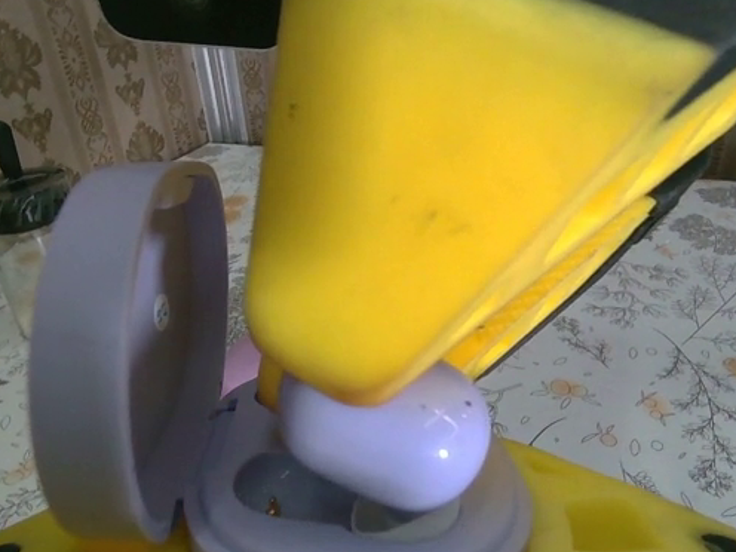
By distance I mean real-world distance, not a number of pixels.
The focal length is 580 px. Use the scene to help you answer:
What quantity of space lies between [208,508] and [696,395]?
0.33 meters

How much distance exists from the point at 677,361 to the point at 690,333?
3.3 cm

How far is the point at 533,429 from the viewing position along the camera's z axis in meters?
0.31

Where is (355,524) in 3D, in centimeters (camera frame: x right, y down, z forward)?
(-0.1, 2.4, 5.7)

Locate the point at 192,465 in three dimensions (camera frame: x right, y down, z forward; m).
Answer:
(-0.021, 0.022, 0.068)

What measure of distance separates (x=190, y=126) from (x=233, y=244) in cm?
34.5

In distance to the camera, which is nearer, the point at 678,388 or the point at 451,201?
the point at 451,201

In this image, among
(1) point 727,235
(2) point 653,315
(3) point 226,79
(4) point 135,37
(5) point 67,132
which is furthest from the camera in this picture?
(3) point 226,79

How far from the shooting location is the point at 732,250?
458mm

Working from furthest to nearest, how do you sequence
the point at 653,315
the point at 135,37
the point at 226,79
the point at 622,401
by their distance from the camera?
the point at 226,79 > the point at 653,315 > the point at 622,401 > the point at 135,37

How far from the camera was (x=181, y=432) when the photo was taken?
7.5cm

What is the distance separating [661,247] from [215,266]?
0.46 metres

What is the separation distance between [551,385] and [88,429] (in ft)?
1.06

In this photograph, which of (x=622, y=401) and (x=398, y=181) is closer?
(x=398, y=181)

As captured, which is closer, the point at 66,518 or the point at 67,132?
the point at 66,518

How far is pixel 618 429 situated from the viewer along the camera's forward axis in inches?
12.03

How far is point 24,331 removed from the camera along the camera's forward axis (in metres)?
0.40

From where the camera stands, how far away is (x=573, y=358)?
358 mm

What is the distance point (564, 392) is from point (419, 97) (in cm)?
31.8

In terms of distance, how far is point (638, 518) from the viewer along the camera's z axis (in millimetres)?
66

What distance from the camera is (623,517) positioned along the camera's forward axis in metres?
0.07

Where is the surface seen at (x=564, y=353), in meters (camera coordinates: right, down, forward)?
(0.121, 0.048, 0.361)

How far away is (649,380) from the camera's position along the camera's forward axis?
1.102 ft
